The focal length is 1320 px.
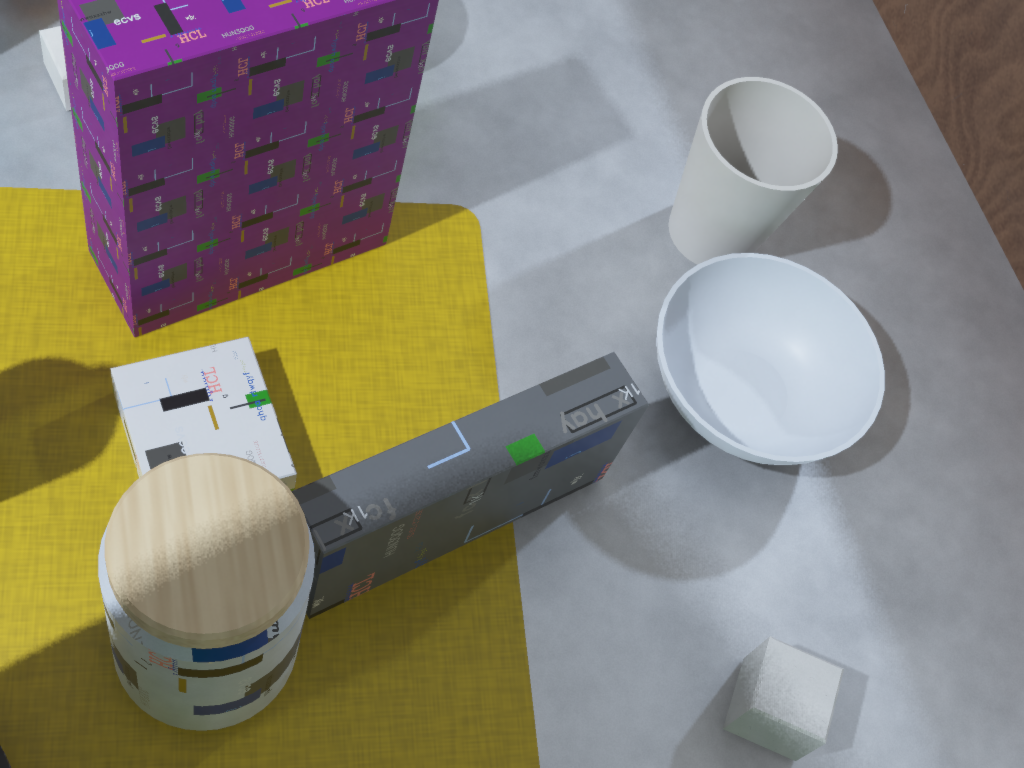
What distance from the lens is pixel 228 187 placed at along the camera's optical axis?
0.651 meters

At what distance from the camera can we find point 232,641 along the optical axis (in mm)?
527

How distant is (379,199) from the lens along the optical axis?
73.8 centimetres

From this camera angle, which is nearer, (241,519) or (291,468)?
(241,519)

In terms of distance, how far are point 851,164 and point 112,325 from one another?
49.5 centimetres

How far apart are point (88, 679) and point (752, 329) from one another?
42.5 cm

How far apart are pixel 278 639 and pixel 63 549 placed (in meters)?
0.169

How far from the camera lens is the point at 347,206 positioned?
72.6cm

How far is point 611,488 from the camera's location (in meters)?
0.741

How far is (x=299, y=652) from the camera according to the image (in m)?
0.660

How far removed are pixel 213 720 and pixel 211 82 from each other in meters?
0.290

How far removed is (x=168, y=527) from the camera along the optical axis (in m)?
0.535

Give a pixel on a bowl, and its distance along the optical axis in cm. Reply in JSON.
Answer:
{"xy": [769, 359], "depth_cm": 80.0}

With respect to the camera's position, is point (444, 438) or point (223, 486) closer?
point (223, 486)

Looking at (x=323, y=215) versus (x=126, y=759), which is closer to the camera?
(x=126, y=759)

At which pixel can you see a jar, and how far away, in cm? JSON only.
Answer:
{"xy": [205, 589], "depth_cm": 52.6}

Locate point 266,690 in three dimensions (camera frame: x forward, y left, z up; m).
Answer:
(0.609, 0.113, -0.141)

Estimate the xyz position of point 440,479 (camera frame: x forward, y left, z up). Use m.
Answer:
(0.619, 0.033, -0.045)

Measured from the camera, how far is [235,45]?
0.565 meters
